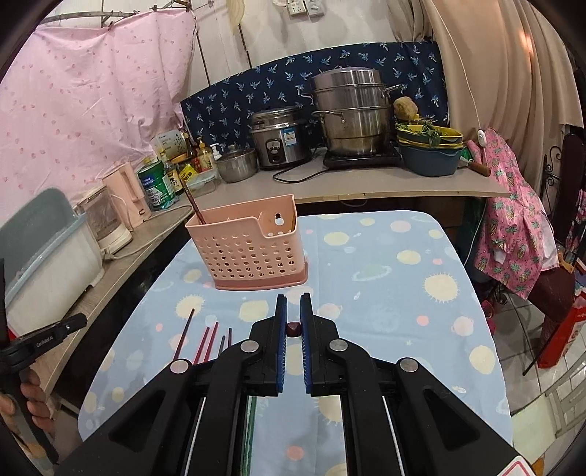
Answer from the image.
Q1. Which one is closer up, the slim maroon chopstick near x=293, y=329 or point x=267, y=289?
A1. The slim maroon chopstick near x=293, y=329 is nearer.

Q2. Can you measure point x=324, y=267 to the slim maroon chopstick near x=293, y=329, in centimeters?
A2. I'd say 31.1 cm.

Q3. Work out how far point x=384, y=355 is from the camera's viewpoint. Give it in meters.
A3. The depth is 0.256 m.

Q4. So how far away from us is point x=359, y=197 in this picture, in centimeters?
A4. Roughly 59.3 cm from the viewpoint.

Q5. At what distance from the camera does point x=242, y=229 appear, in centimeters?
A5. 33.8 cm.

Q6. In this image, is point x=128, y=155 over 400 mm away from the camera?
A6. yes

